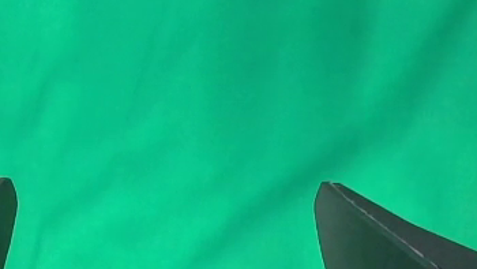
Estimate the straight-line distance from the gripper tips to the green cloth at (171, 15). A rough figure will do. approx 6in
